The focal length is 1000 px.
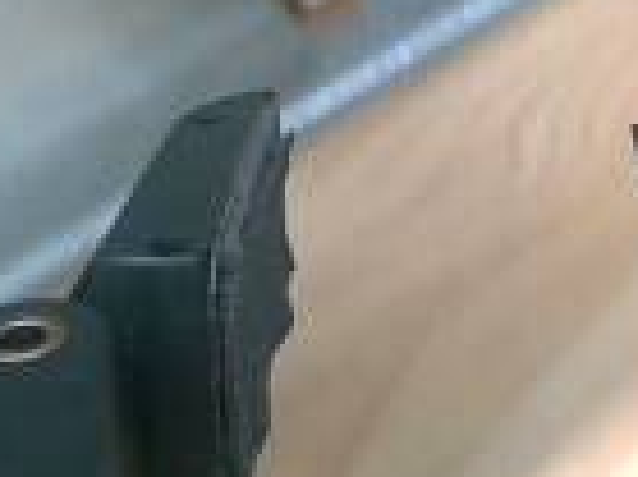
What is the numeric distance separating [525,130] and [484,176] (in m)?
0.015

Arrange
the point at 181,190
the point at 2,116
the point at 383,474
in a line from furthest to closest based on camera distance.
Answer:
1. the point at 2,116
2. the point at 383,474
3. the point at 181,190

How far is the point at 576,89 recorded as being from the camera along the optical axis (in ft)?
0.717

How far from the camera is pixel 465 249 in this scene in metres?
0.205

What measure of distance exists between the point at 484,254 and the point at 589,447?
0.143 feet

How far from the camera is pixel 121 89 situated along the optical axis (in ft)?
0.716

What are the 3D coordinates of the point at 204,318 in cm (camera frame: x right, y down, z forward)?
(-0.9, 0.7, 8.4)

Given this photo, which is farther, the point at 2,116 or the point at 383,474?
the point at 2,116

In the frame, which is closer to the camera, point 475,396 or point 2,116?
point 475,396

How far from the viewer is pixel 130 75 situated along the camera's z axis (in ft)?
0.720

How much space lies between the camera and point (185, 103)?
0.216m

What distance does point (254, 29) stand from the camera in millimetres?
223

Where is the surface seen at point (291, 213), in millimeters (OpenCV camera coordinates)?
(-5, -5, 209)

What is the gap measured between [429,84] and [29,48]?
8.8 cm

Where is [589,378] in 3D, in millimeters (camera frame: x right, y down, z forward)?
(54, 28, 195)

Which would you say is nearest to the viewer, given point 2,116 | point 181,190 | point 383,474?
point 181,190

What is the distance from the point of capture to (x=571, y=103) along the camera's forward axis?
0.713ft

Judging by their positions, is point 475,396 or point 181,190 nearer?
point 181,190

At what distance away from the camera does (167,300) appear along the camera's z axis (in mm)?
84

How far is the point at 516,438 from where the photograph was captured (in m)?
0.191

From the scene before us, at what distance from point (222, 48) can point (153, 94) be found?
0.060ft

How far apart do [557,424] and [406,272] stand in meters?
0.042

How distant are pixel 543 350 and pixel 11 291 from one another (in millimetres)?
105
